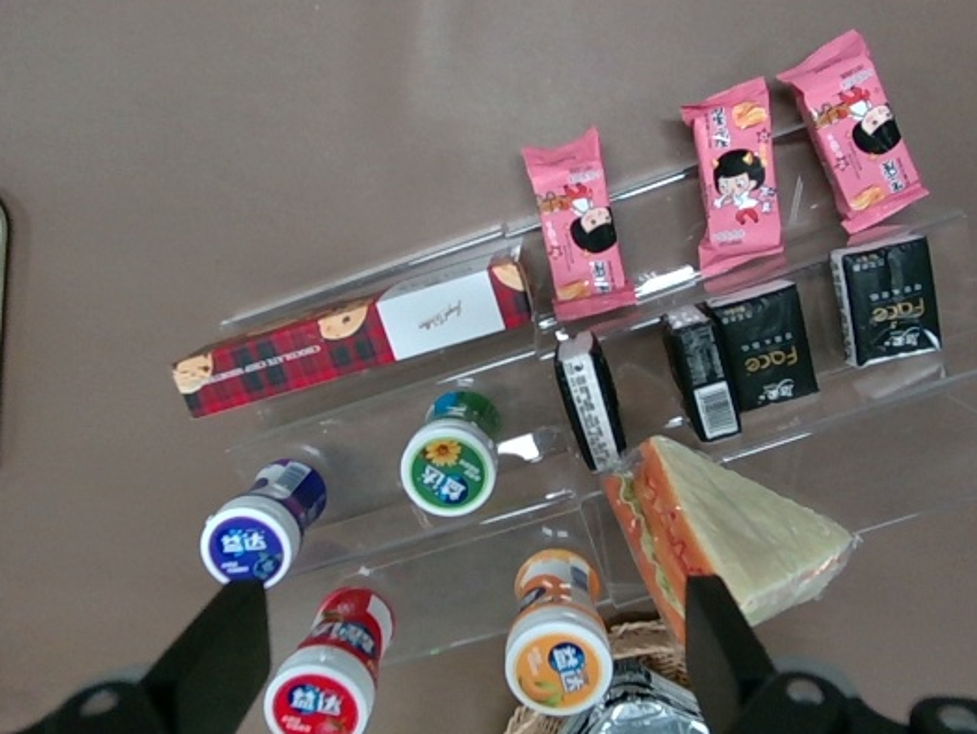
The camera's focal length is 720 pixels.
The side-to-side move that centers the gripper on the sandwich at (727, 532) is 10.9 cm right.
The approach depth from the fingertips to the sandwich at (727, 532) is about 19.6 cm.
